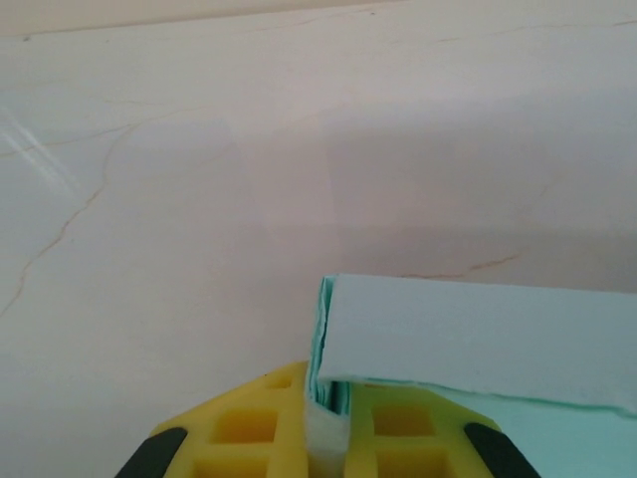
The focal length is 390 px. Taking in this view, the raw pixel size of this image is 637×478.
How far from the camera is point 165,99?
1.059 feet

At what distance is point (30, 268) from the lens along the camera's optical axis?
0.797 ft

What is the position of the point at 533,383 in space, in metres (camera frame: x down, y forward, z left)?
(0.030, 0.081, -0.045)

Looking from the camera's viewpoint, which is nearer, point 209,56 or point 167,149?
point 167,149

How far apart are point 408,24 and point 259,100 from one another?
153mm

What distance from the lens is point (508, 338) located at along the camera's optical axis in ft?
0.282

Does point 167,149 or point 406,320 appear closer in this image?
point 406,320

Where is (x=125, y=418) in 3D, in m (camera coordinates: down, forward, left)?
(0.087, 0.186, 0.093)

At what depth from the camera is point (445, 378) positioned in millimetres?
79

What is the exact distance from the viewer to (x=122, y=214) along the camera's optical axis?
0.258m

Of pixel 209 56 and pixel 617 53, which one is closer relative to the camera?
pixel 617 53

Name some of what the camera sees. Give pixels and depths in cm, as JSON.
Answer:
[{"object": "paper box", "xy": [478, 339], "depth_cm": 8.5}]

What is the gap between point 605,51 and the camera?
293mm

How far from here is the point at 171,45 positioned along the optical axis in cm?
36.9

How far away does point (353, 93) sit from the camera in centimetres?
29.9

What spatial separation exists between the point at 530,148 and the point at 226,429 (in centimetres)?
25.4

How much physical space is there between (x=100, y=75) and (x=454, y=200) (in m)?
0.332

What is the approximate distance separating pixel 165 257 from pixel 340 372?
0.617ft
